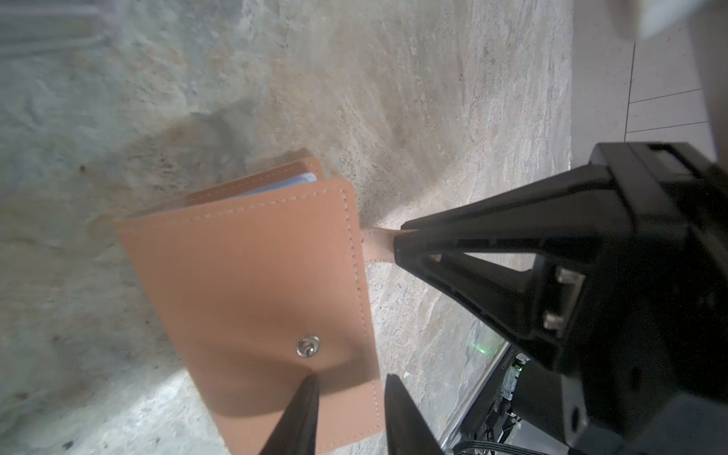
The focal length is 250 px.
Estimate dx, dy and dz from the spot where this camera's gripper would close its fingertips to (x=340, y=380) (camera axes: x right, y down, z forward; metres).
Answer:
(-0.004, 0.001, 0.007)

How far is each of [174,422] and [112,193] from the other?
0.087 m

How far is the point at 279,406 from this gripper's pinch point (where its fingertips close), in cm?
2.9

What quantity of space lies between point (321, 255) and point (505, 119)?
10.02 inches

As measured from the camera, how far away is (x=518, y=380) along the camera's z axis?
29.5 centimetres

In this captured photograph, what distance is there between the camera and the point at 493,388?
0.288 metres

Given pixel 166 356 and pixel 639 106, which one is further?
pixel 639 106

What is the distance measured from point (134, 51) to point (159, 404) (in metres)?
0.119

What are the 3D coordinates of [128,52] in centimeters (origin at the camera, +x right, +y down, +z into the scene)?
(-7.2, -5.7, 8.2)

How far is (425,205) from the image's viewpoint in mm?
186

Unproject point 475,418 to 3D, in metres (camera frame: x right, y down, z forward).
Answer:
(0.132, 0.177, 0.270)

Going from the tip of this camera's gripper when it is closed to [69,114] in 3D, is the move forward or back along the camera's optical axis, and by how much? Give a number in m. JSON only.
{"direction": "back", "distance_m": 0.018}

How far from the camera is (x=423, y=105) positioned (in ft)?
0.560

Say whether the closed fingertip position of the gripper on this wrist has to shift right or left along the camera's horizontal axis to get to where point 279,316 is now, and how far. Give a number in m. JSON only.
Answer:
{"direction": "left", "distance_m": 0.024}

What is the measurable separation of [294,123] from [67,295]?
100 millimetres

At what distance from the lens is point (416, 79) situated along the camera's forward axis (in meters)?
0.163

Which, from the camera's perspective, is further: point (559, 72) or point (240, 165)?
point (559, 72)

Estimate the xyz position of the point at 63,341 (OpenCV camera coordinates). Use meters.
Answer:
(-0.093, 0.030, 0.081)

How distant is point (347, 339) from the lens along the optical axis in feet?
0.316

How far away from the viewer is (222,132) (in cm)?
10.1

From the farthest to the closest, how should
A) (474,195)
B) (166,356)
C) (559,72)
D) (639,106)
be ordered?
(639,106)
(559,72)
(474,195)
(166,356)

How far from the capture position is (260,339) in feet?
0.291

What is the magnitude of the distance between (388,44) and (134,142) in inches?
5.29

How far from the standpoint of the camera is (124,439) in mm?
95

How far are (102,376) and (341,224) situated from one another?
97 mm

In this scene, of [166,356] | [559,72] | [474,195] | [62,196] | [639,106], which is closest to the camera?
[62,196]

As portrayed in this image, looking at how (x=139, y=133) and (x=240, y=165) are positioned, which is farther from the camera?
(x=240, y=165)
